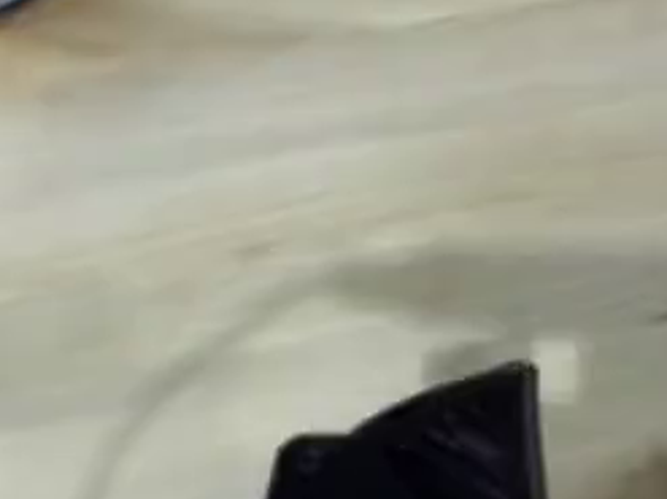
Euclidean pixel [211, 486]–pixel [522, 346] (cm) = 13.5
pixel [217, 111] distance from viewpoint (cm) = 42.2
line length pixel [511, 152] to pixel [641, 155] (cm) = 5.4
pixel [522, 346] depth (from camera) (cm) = 38.9
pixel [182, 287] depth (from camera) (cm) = 41.1
